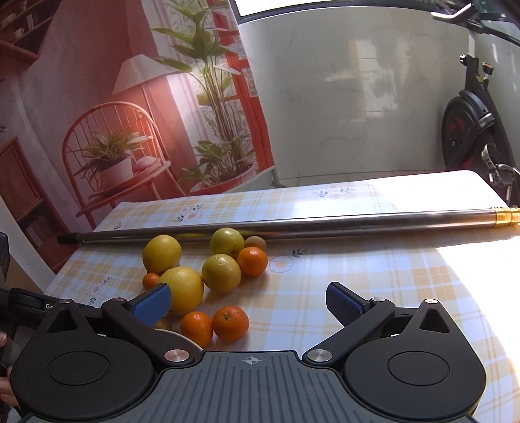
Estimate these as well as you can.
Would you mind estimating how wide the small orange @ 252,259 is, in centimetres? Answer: 3.5 centimetres
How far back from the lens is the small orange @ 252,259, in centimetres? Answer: 28.8 centimetres
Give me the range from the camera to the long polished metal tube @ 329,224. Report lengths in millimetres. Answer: 307 millimetres
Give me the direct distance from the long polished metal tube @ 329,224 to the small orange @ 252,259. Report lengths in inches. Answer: 4.4 inches
